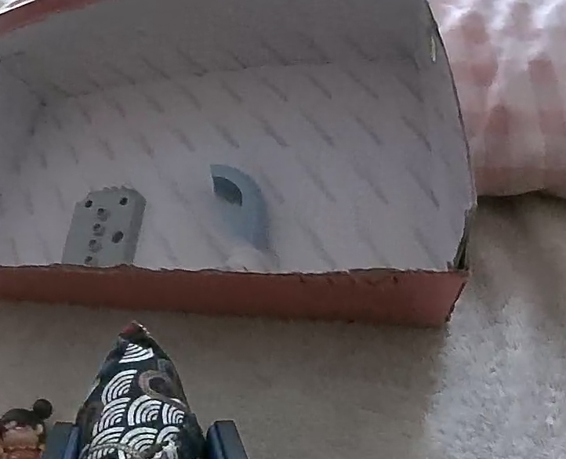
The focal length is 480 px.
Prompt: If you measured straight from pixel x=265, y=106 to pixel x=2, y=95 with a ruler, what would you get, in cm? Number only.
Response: 18

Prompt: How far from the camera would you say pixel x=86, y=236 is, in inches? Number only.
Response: 10

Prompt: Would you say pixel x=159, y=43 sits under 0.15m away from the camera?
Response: no

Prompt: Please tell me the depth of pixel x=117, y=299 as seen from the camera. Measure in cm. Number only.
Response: 22

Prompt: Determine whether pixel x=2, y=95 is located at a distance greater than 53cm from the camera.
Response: no

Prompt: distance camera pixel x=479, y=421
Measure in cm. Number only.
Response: 17

